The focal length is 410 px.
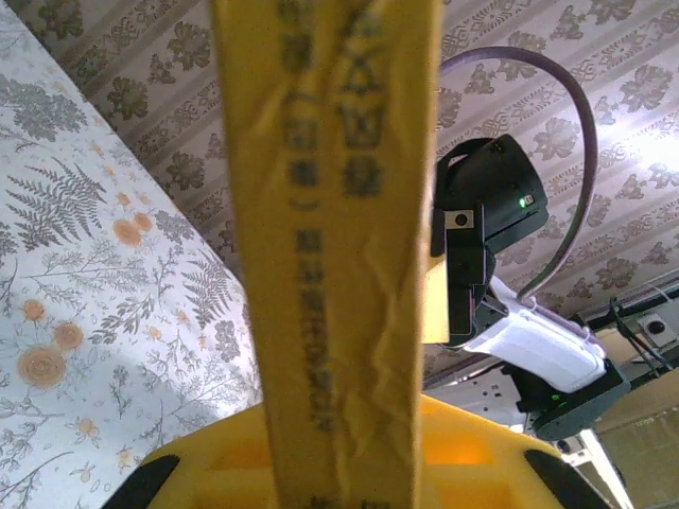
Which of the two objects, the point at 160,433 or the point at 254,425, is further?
the point at 160,433

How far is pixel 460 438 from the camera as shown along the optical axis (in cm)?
7.0

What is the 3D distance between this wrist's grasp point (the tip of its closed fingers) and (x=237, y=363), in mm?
549

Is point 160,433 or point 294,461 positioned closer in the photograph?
point 294,461

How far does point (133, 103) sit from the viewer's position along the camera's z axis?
661 mm

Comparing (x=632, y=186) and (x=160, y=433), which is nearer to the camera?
(x=160, y=433)

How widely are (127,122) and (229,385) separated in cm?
45.7

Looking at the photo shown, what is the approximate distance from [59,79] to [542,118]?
2.328 ft

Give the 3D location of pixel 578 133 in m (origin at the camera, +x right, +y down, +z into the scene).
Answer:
(0.370, -0.192, 0.643)

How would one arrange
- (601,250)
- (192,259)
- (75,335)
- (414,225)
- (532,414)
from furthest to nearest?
1. (601,250)
2. (192,259)
3. (532,414)
4. (75,335)
5. (414,225)

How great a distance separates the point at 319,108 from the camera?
0.138 feet

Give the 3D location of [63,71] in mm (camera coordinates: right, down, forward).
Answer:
(-403, -264, 588)

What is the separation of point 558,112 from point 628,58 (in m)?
0.113

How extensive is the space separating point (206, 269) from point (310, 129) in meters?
0.647

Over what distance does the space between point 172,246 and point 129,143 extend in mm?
221

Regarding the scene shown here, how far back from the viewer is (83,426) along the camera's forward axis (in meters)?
0.370

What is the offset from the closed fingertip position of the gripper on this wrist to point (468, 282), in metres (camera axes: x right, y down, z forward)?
(0.064, -0.020, 0.124)

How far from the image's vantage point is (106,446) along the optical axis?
0.380 metres

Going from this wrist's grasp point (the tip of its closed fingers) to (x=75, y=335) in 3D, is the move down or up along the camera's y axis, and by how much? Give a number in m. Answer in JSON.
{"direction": "down", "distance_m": 0.046}

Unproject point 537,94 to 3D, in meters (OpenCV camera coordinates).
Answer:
(0.295, -0.244, 0.623)

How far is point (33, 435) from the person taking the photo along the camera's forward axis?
0.334m

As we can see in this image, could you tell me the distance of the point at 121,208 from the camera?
0.553 m

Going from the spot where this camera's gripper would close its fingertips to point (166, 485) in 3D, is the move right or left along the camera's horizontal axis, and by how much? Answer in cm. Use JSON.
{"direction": "left", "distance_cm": 2.6}

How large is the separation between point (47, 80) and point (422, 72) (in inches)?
27.02

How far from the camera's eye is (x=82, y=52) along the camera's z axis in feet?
2.080

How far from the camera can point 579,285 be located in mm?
757

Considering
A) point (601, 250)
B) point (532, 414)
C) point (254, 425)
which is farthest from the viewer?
point (601, 250)
